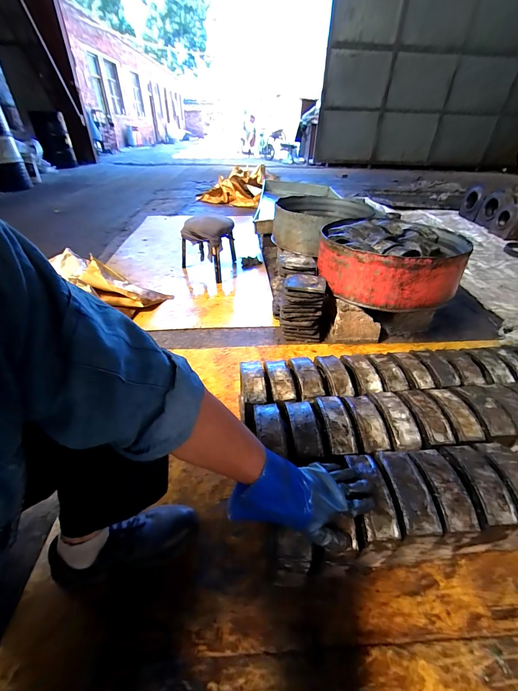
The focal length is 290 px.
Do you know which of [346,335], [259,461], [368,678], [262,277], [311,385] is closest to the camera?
[259,461]

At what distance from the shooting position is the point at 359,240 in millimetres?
1083

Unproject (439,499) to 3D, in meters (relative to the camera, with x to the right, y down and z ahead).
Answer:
(0.337, 0.288, 0.539)

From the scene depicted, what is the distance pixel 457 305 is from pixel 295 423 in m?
1.327

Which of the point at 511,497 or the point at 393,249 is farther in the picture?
the point at 393,249

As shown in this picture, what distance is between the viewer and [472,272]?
1.844m

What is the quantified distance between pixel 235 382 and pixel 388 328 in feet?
2.416

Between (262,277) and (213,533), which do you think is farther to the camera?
(262,277)

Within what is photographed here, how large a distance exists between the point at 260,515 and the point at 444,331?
4.235 feet

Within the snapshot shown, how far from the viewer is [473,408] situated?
0.717 metres

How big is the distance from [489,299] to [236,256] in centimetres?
147.4

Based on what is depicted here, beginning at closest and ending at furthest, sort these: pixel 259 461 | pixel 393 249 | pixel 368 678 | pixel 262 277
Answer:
pixel 259 461, pixel 368 678, pixel 393 249, pixel 262 277

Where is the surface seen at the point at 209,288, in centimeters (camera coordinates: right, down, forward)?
(-29.1, -33.5, 170.6)

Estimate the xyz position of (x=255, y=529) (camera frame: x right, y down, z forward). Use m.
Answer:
(-0.008, 0.418, 0.655)

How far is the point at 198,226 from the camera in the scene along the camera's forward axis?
153.2 centimetres

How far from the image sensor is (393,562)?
0.607 metres

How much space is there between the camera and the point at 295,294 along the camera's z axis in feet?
3.640

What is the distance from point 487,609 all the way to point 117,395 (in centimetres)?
78.9

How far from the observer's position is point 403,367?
32.76 inches

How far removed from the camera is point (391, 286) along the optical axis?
1.014 m

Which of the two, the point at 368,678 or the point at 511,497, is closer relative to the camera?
the point at 368,678

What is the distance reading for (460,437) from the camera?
663 millimetres

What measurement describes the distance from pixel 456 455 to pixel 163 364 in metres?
0.637
